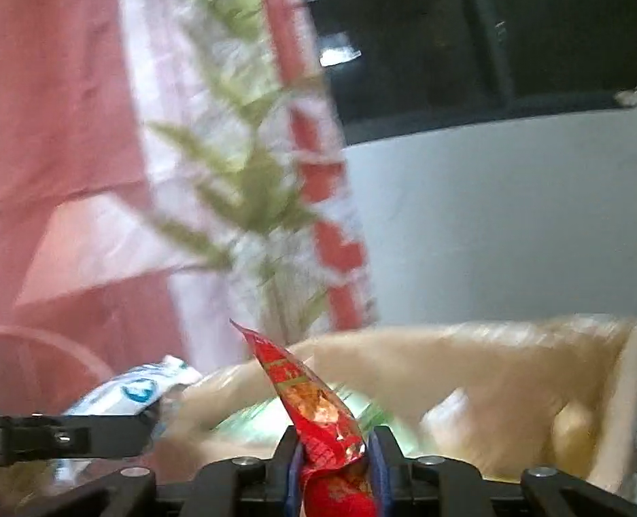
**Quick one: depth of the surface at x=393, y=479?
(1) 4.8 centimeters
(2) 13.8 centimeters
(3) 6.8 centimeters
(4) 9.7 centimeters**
4

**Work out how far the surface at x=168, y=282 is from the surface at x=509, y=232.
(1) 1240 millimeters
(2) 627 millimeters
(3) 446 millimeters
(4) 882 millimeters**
4

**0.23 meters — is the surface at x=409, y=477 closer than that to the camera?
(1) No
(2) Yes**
2

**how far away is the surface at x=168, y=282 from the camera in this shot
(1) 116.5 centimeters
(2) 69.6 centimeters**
2

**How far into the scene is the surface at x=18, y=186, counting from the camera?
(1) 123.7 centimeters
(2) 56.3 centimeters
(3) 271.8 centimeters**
2

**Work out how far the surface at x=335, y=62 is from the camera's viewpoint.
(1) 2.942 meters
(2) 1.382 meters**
2

